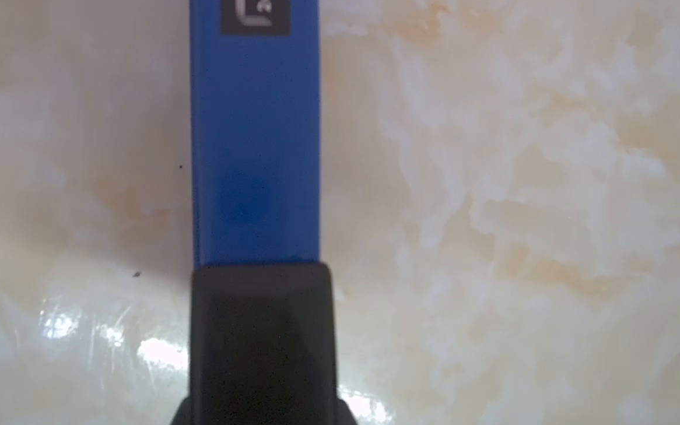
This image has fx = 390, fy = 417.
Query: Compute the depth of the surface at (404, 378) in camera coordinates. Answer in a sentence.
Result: The range from the camera to the surface at (404, 378) is 15.1 centimetres.
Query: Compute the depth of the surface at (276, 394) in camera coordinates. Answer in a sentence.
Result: The range from the camera to the surface at (276, 394) is 6.9 centimetres.
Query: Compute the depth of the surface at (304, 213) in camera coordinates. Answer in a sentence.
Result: The range from the camera to the surface at (304, 213) is 7.4 centimetres.
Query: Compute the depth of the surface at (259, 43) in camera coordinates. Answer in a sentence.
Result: The range from the camera to the surface at (259, 43) is 7.1 centimetres.
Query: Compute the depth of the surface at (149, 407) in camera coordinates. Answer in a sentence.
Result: The range from the camera to the surface at (149, 407) is 12.6 centimetres.
